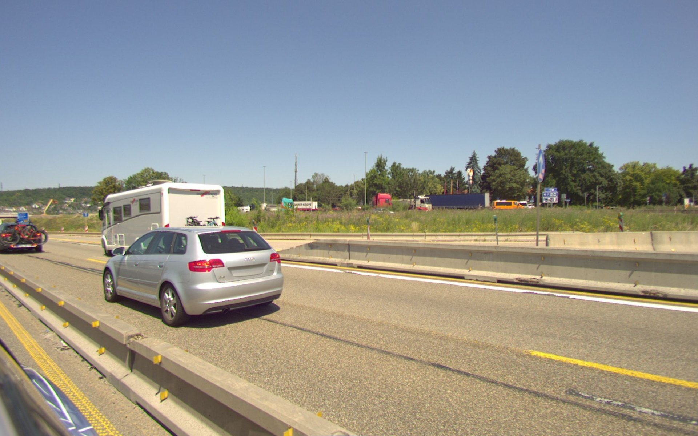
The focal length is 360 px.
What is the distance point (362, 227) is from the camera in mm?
27011

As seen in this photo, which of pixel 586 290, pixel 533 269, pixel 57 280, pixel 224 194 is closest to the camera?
pixel 586 290

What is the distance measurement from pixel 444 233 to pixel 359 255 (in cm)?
1248

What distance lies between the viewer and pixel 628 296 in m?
6.35

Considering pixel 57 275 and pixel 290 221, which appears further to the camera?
pixel 290 221

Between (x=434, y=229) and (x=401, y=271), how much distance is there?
50.6 feet

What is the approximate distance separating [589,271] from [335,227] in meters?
19.8

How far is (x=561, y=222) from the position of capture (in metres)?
21.7

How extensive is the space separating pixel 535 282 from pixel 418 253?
9.11 feet

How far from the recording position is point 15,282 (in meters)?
7.49

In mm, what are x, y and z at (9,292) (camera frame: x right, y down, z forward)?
(-6733, 1485, 7322)

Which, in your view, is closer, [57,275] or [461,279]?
[461,279]

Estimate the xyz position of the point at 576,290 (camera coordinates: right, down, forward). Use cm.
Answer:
(444, 138, 692)

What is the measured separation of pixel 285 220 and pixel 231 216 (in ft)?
62.3

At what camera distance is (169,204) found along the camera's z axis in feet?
38.3

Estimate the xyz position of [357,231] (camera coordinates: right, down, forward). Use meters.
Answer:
(0.99, 1.04, 25.93)

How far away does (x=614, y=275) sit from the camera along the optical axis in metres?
6.56

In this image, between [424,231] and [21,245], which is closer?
[21,245]

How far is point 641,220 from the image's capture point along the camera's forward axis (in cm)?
2101

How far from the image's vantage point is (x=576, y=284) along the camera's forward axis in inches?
272

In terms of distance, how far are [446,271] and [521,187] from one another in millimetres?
73866

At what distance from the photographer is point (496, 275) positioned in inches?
311

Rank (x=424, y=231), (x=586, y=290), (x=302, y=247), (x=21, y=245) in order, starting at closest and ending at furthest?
(x=302, y=247)
(x=586, y=290)
(x=21, y=245)
(x=424, y=231)
